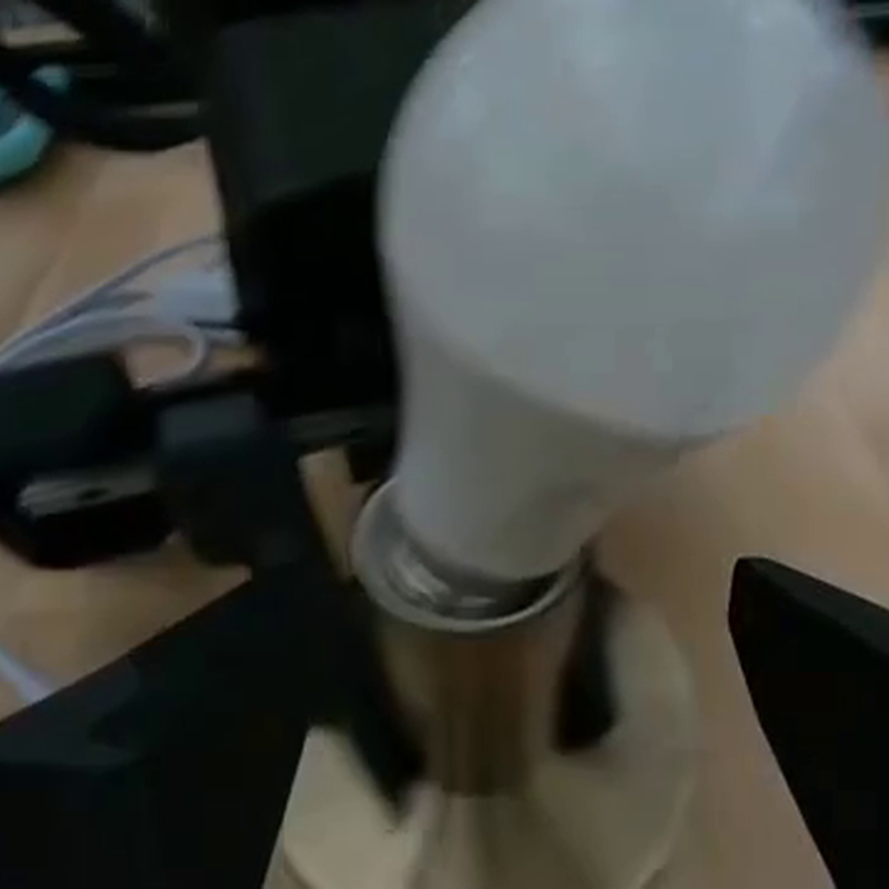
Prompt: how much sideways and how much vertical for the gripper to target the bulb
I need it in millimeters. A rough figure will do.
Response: 5 mm to the right; 52 mm up

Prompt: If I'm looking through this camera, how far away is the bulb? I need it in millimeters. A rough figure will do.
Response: approximately 66 mm

